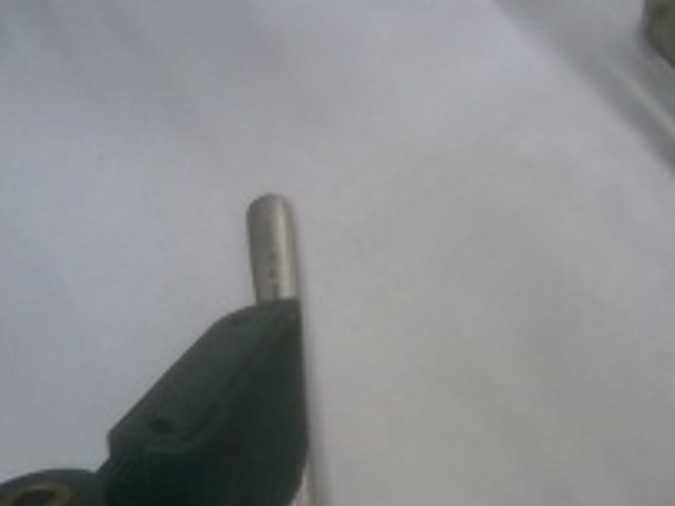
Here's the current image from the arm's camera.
How far back from the lens is pixel 227,101? Tell me briefly.
0.243 meters or so.
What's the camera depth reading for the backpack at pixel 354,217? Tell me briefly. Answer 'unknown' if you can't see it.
unknown
Give me the direct distance from pixel 530,231 to the fork handle at pixel 274,254. Tell me briefly. Answer 'unknown' if you can't see it.
Looks like 0.075 meters.
Which one is less deep in the scene, pixel 636,264 or pixel 450,64? Tell me briefly.
That would be pixel 636,264.
